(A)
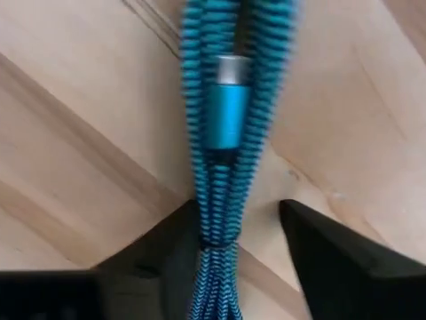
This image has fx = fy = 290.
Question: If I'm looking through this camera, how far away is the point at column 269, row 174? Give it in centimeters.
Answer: 9.8

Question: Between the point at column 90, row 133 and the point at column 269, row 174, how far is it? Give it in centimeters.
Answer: 6.2

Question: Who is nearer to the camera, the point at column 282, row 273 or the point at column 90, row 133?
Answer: point at column 90, row 133

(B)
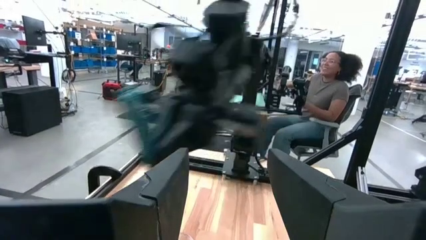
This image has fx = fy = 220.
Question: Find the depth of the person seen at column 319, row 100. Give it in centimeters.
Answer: 162.3

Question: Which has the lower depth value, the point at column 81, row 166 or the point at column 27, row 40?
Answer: point at column 81, row 166

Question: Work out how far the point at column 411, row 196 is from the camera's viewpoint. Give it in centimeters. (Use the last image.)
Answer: 69.3

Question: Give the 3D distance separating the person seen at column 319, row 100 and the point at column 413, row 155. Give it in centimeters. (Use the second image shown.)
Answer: 271.3

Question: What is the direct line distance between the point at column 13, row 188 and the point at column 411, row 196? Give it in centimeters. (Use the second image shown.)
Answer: 249.5

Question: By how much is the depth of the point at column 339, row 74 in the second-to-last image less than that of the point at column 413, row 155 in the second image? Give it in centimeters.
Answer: 307.0

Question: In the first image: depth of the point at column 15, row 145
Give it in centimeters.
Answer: 10.1

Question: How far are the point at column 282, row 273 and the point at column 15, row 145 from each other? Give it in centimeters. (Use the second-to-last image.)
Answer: 11.2

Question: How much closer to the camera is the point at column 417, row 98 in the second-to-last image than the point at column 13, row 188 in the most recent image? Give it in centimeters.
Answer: 163.3

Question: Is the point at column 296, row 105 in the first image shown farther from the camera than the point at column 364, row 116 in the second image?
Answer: no

